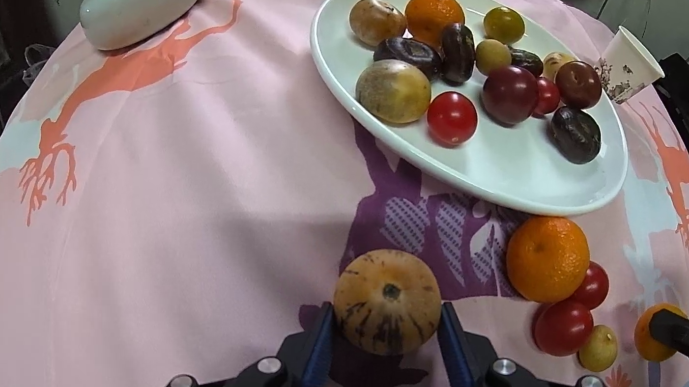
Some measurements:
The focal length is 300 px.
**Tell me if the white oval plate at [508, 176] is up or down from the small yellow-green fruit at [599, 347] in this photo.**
up

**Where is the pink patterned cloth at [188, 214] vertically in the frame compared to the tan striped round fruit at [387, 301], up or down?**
up

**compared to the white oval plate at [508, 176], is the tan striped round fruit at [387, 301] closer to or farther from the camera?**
closer

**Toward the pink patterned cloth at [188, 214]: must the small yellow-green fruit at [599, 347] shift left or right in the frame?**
left

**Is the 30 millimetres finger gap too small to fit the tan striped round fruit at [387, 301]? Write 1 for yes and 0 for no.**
1

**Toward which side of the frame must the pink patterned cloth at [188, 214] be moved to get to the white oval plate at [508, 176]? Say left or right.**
right

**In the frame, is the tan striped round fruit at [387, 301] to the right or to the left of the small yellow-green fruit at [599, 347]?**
left

